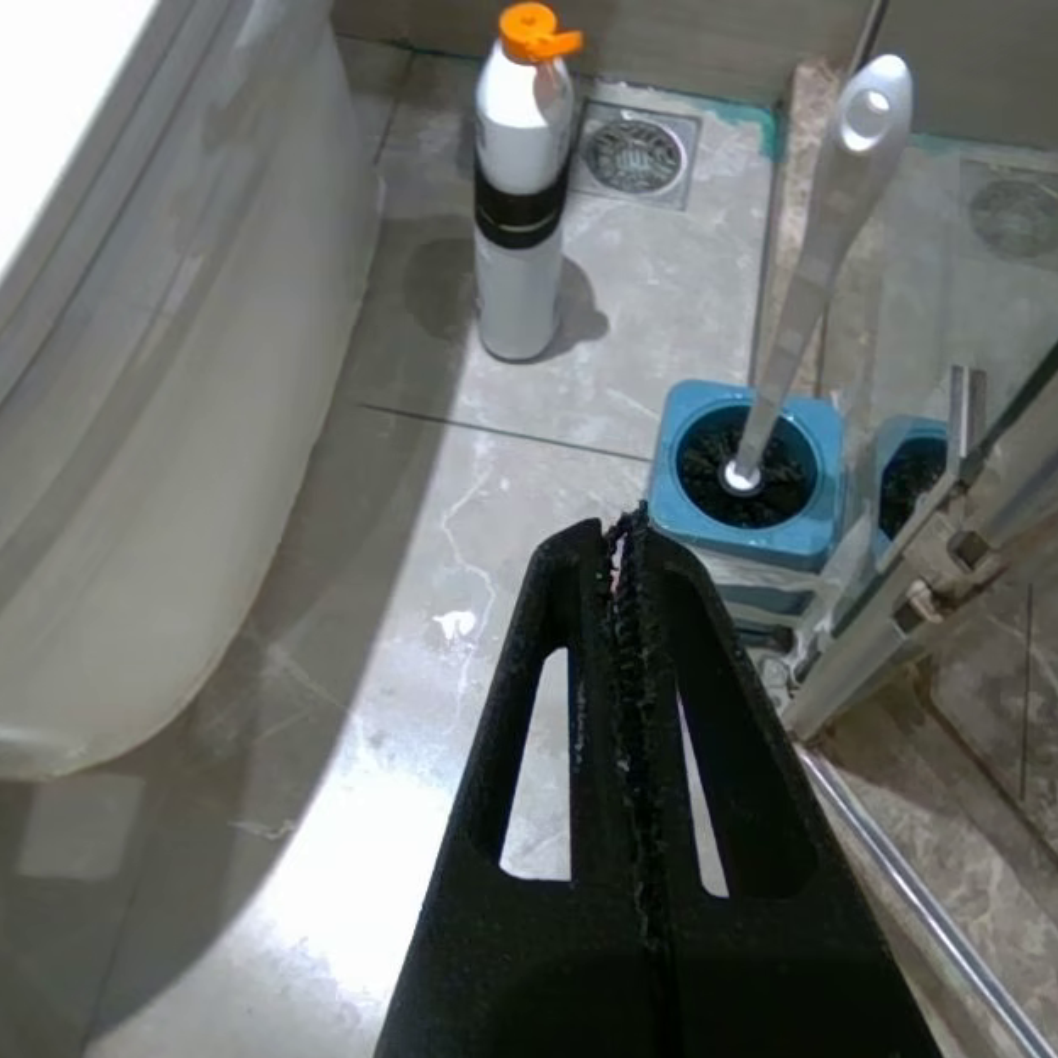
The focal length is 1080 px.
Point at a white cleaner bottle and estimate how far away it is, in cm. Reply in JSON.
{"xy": [524, 87], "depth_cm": 59.8}
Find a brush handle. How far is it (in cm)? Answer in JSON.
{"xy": [872, 121], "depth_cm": 35.5}
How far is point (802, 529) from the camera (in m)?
0.58
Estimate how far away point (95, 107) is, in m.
0.34
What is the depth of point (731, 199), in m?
0.88
